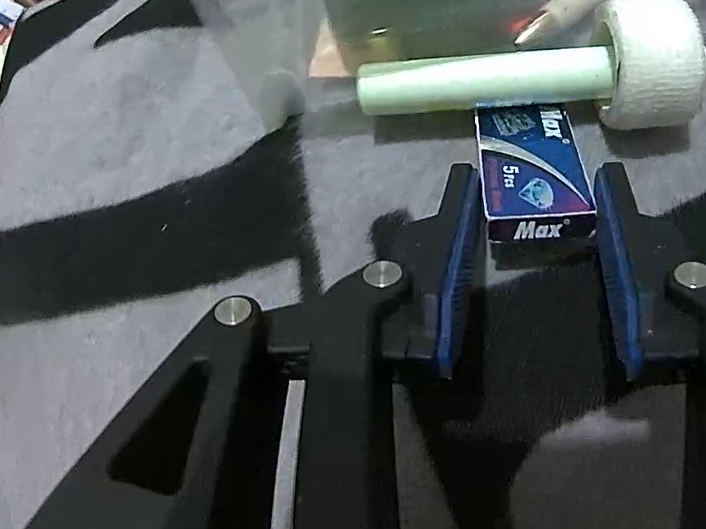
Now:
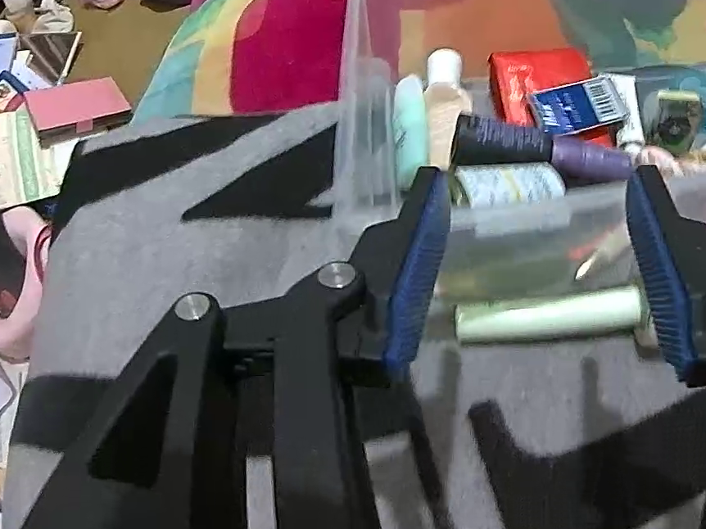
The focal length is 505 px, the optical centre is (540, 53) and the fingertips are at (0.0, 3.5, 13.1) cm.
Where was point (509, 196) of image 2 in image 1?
out of view
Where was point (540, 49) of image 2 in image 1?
out of view
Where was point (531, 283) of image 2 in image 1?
[455, 46]
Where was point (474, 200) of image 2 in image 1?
out of view
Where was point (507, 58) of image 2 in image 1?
out of view
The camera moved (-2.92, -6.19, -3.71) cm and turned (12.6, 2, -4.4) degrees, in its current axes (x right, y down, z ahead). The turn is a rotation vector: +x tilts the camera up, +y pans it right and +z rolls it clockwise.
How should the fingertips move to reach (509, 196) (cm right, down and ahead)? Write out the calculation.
Same point in image 1: out of view, so can't triangulate
Depth ≈ 18.0 cm
Right of the camera ≈ -1.2 cm
Down from the camera ≈ 5.3 cm
From the fingertips = (right, down, depth) − fingertips = (-1.2, 5.3, 18.0) − (0.0, 3.5, 13.1) = (-1.2, 1.8, 4.9) cm
Between the fingers? no
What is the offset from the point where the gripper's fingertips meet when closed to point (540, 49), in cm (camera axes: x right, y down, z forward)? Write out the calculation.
Same point in image 1: out of view, so can't triangulate
Depth ≈ 30.8 cm
Right of the camera = (x − centre x) × depth ÷ focal length = (540 − 540) × 30.8 ÷ 505 = 0.0 cm
Down from the camera = (y − centre y) × depth ÷ focal length = (49 − 53) × 30.8 ÷ 505 = -0.2 cm
From the fingertips = (right, down, depth) − fingertips = (0.0, -0.2, 30.8) − (0.0, 3.5, 13.1) = (0.0, -3.7, 17.7) cm
Between the fingers? no
